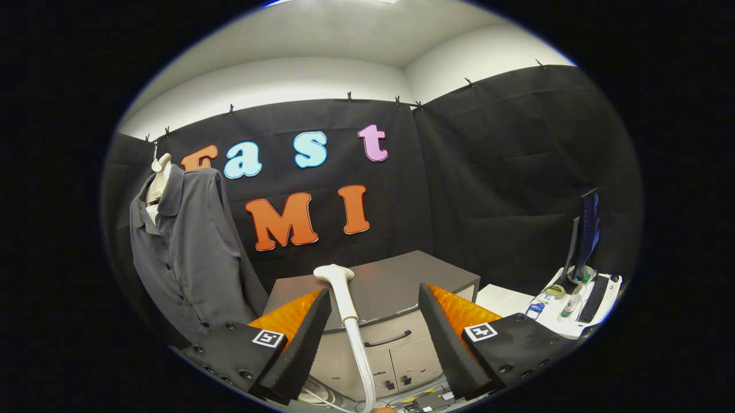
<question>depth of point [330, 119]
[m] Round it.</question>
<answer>approx. 1.08 m</answer>
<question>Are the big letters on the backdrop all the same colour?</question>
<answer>No, they come in orange, light blue and pink.</answer>
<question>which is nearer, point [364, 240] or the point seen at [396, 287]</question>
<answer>the point seen at [396, 287]</answer>
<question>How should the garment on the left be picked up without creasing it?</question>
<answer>Lift it by its hanger</answer>
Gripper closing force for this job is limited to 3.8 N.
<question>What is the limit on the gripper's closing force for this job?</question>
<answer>The closing force is limited to 3.8 N.</answer>
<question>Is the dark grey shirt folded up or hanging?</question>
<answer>Hanging on a hanger</answer>
